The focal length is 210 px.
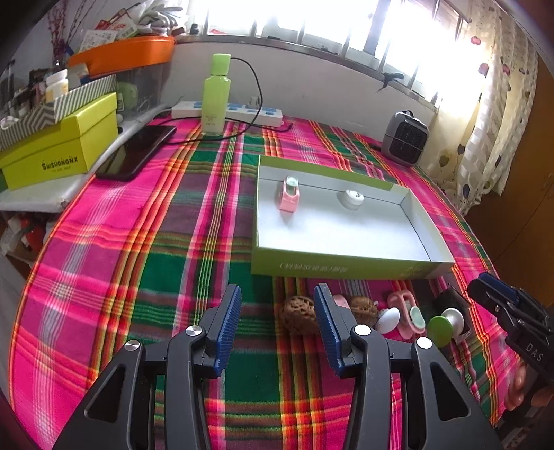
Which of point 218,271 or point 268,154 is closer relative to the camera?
point 218,271

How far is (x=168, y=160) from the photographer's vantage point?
10.40 inches

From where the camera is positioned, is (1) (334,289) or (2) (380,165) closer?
(1) (334,289)

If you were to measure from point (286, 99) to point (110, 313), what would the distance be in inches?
26.01

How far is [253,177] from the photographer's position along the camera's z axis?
27.0cm

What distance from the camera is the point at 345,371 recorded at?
0.209 feet

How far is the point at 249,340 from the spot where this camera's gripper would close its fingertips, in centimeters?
4.6

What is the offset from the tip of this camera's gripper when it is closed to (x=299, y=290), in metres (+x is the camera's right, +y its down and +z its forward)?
(0.019, 0.012, 0.046)

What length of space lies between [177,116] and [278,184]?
32.5 cm

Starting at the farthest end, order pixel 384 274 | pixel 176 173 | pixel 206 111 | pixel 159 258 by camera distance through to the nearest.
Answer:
pixel 206 111, pixel 176 173, pixel 384 274, pixel 159 258

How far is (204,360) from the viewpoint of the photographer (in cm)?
6.6

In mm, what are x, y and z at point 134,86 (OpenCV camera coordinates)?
(-333, -348, 323)

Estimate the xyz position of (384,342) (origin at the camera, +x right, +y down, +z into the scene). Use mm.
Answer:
(41, 41, 67)

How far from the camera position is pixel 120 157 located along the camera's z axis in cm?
24.0

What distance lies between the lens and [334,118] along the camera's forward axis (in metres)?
0.604

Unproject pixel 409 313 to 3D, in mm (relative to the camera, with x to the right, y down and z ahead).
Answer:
(117, 69, 154)

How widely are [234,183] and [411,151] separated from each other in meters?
0.464

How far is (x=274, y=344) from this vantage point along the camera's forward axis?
0.462 ft

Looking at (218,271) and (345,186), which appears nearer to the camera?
(218,271)

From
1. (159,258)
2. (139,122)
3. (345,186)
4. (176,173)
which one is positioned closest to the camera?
(159,258)

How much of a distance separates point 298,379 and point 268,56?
69.5 centimetres

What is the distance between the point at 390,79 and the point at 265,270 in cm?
74.0

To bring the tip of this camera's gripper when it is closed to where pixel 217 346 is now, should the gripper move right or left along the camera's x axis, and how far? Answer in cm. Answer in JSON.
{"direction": "left", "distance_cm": 2.2}

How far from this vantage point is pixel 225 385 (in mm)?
113

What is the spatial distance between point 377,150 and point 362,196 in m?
0.340

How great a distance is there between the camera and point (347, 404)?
0.114 meters

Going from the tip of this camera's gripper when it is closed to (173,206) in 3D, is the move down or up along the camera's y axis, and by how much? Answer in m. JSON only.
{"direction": "up", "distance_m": 0.066}
